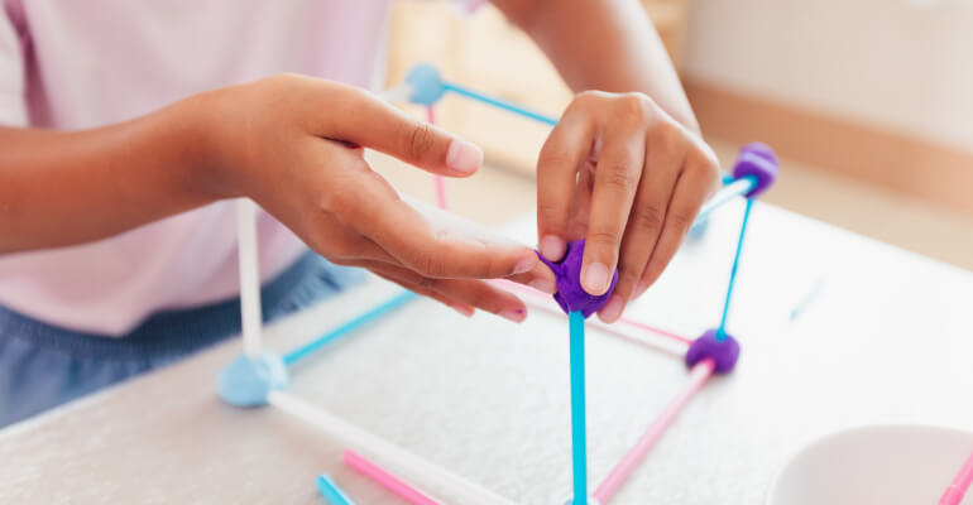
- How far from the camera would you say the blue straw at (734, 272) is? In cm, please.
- 66.8 centimetres
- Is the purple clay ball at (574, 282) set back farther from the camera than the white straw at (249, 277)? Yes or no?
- no
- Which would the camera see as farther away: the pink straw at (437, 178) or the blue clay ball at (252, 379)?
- the pink straw
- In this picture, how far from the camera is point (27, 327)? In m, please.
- 0.742 metres
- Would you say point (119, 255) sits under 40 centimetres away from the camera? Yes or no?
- no
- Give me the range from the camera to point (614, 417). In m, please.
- 0.646 metres
